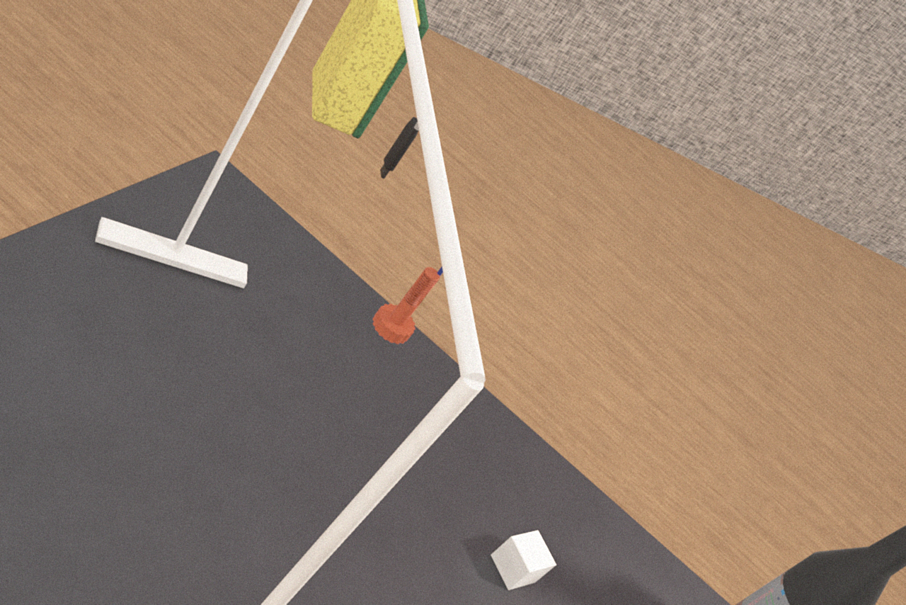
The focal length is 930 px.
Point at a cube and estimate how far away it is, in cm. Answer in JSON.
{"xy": [523, 560], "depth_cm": 91.7}
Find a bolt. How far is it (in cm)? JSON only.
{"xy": [399, 316], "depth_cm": 42.2}
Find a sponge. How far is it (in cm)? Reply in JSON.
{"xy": [361, 64], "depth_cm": 63.3}
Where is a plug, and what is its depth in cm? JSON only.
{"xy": [399, 147], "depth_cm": 49.5}
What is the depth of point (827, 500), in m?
2.709
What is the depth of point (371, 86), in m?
0.646
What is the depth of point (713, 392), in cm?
276.7
